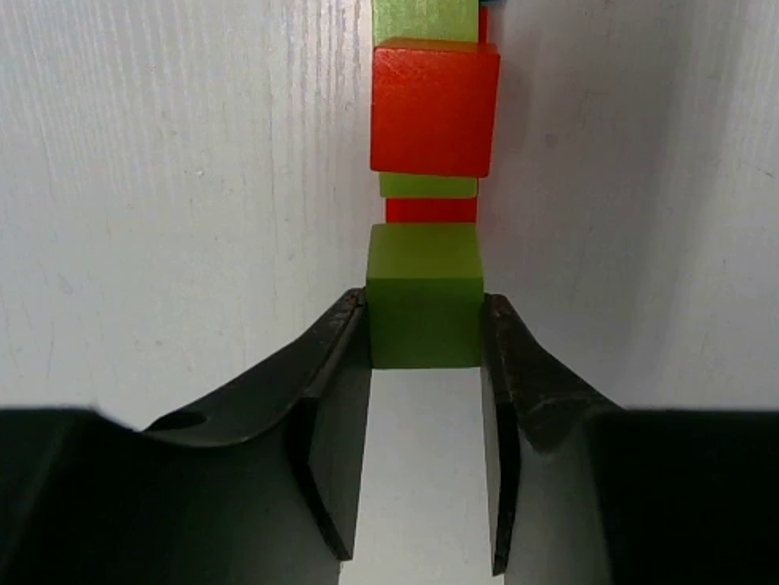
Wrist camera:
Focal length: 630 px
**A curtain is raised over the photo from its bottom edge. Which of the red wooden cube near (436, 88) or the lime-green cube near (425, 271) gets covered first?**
the lime-green cube

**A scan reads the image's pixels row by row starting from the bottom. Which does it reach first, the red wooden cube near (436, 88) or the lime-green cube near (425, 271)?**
the lime-green cube

